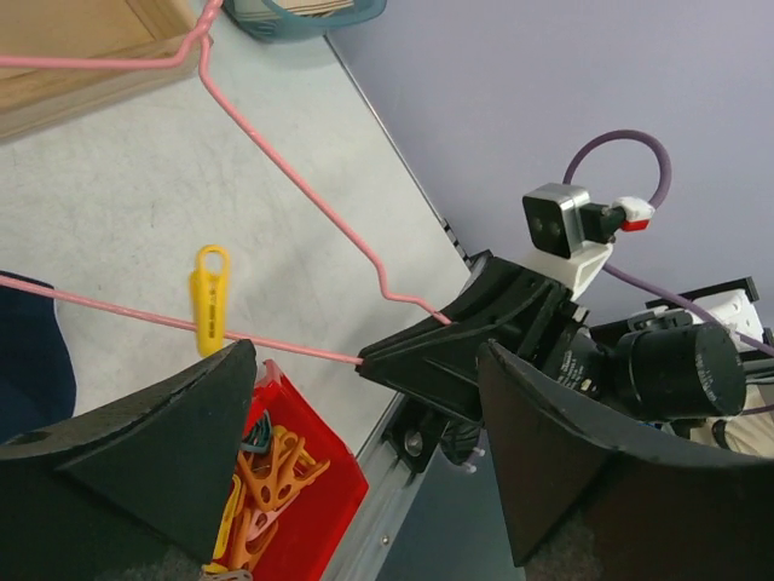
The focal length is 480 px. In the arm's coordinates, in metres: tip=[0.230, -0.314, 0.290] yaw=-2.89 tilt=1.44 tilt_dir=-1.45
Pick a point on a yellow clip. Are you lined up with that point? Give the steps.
Yellow clip: pixel (208, 285)
Where the gripper would land if it went straight down: (93, 451)
Gap right in the picture ≈ -0.011 m (as if seen from straight overhead; perspective puts the point's pixel right of the landing spot)
Gap up in the picture ≈ 0.061 m
Picture right, in the arm's axes = (cos(yaw), sin(yaw)) = (cos(-2.89), sin(-2.89)) = (-0.969, -0.249)
Picture up, in the arm's axes = (-sin(yaw), cos(yaw)) = (0.249, -0.969)
Move = gap right * picture right + gap up * picture up = -0.011 * (-0.969, -0.249) + 0.061 * (0.249, -0.969) = (0.026, -0.056) m
Goal = tip + move = (0.230, -0.314) + (0.026, -0.056) = (0.256, -0.370) m
Length of the move = sqrt(0.026^2 + (-0.056)^2) = 0.062 m
Lined up (within 0.02 m)? 0.062 >= 0.02, so no
